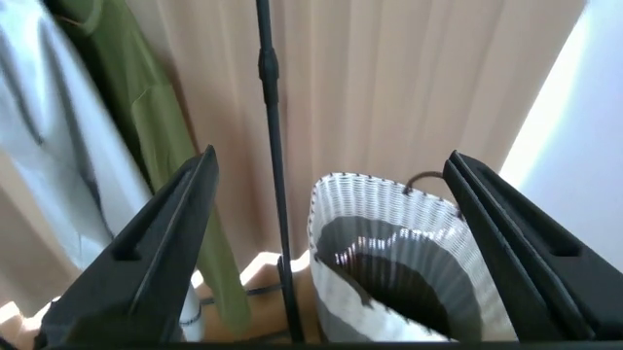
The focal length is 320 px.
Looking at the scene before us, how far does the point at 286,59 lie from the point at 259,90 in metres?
0.101

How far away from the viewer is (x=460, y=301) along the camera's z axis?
31.95 inches

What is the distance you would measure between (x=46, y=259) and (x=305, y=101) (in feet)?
2.959

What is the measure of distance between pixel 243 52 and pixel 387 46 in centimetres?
34.2

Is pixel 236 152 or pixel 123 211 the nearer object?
pixel 123 211

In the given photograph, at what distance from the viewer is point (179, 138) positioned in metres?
0.380

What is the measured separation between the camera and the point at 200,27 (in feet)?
2.039

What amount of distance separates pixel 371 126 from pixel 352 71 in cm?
17.7

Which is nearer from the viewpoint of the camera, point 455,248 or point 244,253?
point 455,248

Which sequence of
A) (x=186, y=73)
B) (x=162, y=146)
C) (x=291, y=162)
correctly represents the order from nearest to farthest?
(x=162, y=146) < (x=186, y=73) < (x=291, y=162)

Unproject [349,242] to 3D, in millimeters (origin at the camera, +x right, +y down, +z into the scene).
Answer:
(122, 195, 959)

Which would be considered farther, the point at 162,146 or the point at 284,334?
the point at 284,334

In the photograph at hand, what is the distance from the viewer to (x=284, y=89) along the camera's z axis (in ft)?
2.410

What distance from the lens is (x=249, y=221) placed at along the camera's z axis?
101.5 centimetres

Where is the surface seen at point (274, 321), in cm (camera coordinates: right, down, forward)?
(-11.2, 45.2, 99.8)

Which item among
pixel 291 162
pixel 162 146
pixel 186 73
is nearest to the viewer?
pixel 162 146

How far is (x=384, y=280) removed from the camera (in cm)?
100.9

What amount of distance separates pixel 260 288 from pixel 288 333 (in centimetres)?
18.4

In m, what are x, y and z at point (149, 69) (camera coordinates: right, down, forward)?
(-0.167, -0.114, 0.328)

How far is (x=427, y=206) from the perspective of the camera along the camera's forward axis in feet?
2.848

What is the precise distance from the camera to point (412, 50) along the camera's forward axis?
0.781 meters

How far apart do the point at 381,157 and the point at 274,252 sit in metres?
0.521

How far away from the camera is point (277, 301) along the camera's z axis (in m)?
1.047
